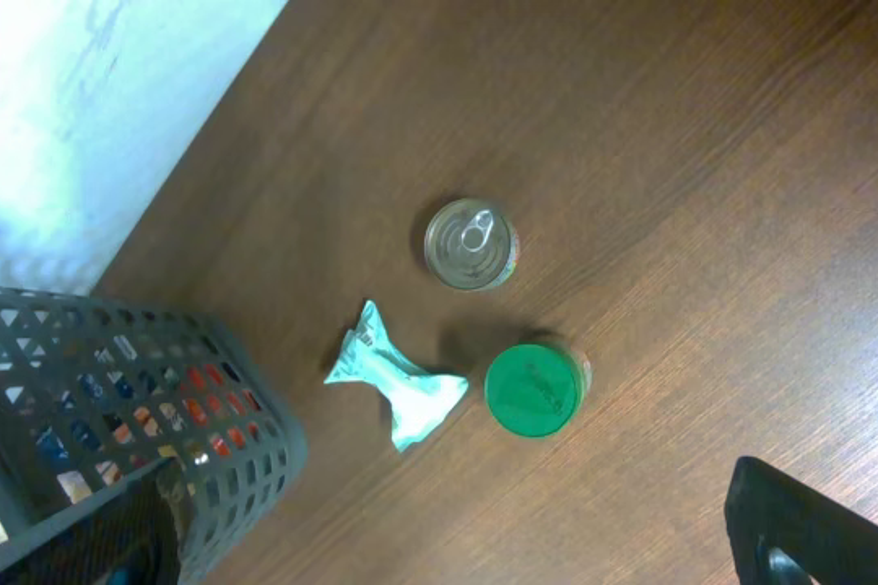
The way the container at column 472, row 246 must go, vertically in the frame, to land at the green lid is down.
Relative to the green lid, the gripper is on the left.
